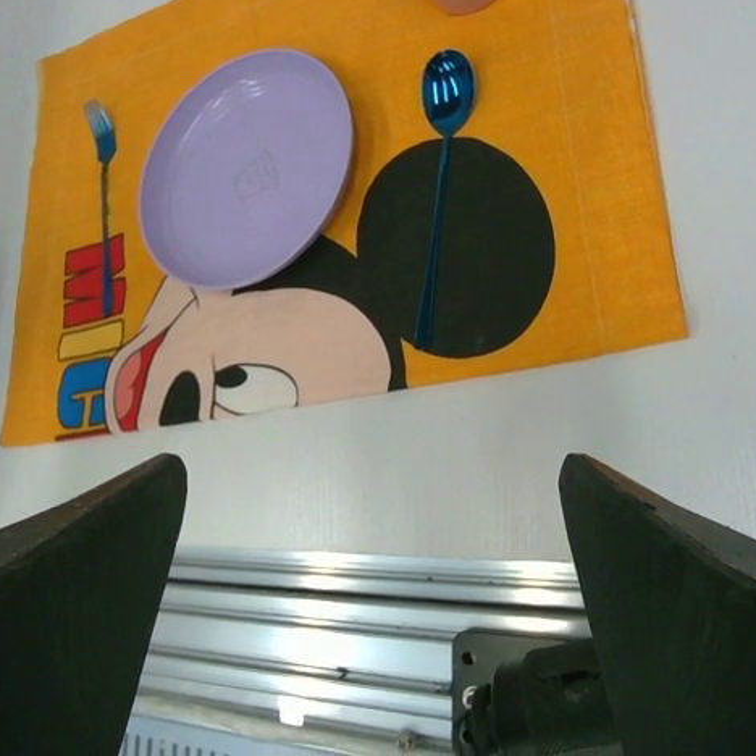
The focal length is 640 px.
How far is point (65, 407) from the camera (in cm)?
54.8
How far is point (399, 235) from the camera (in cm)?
44.2
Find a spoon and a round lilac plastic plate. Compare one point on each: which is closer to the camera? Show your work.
Spoon: at (448, 81), depth ≈ 42.9 cm
Round lilac plastic plate: at (247, 167), depth ≈ 51.2 cm
Compare the depths: 42.9 < 51.2
Answer: spoon
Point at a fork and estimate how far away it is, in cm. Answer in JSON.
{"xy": [100, 125], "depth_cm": 60.4}
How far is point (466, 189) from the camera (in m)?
0.43
